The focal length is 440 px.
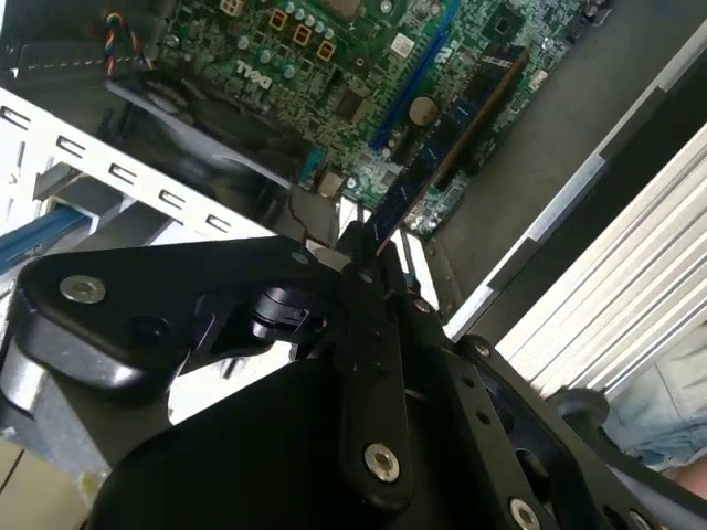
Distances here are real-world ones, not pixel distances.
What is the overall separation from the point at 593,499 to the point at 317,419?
0.167 feet

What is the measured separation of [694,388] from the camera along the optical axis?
0.70 m

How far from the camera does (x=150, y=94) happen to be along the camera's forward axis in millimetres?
201

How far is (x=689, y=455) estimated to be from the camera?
712 millimetres

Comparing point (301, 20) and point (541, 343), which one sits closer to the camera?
point (301, 20)

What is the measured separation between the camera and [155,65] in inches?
11.95

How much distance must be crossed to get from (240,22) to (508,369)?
0.957 ft

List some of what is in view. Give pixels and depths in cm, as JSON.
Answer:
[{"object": "ram", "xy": [447, 126], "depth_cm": 14.2}]

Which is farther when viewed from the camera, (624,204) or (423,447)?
(624,204)

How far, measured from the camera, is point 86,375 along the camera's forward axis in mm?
66

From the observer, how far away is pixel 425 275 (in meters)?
0.31

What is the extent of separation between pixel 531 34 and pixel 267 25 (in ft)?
0.60

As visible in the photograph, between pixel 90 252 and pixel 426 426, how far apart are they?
7.0 cm

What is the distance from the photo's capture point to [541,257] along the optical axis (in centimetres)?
20.4

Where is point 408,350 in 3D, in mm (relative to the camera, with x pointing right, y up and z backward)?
(13, -21, -106)

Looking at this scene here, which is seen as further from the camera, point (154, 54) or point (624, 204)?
point (154, 54)

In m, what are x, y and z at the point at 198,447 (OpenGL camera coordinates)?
(-0.021, -0.026, -0.060)

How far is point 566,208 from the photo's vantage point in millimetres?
195
